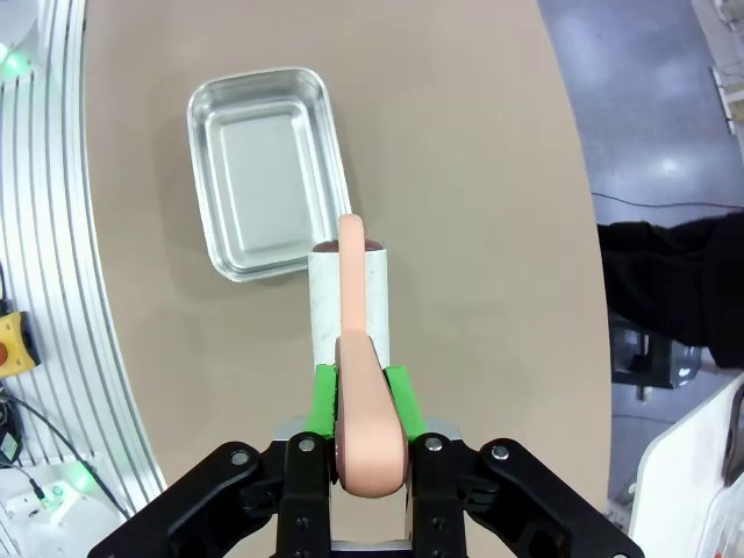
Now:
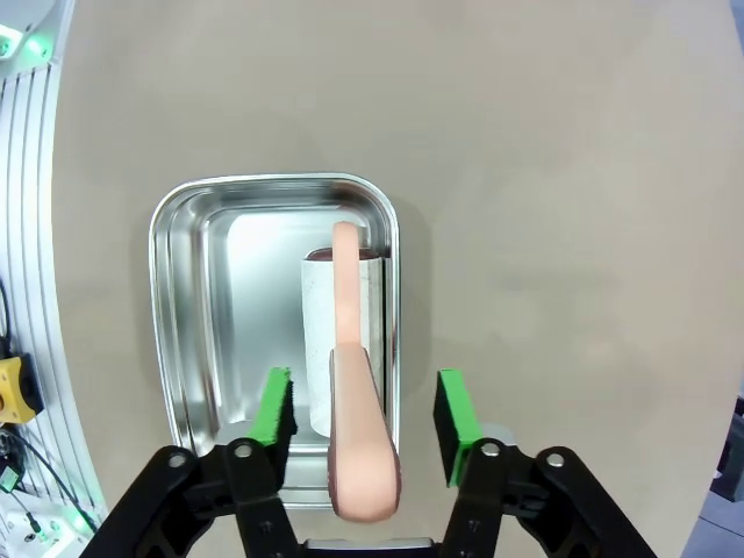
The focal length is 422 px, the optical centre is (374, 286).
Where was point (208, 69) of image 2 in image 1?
[196, 38]
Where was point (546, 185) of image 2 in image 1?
[404, 78]
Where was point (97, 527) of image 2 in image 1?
[99, 476]
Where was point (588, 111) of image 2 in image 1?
[423, 37]
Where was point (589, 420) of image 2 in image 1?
[474, 220]
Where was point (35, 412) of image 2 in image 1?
[34, 363]
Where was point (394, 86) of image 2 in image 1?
[307, 37]
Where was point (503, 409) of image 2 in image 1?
[411, 214]
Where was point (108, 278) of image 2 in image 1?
[135, 170]
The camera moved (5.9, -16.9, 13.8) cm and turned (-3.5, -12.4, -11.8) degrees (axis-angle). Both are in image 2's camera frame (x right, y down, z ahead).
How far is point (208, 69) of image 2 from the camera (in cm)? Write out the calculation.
In image 1: (196, 38)
Lens distortion: too large to triangulate
Depth ≈ 23.5 cm
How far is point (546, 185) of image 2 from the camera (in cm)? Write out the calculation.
In image 1: (404, 78)
Lens distortion: too large to triangulate
Depth ≈ 25.6 cm
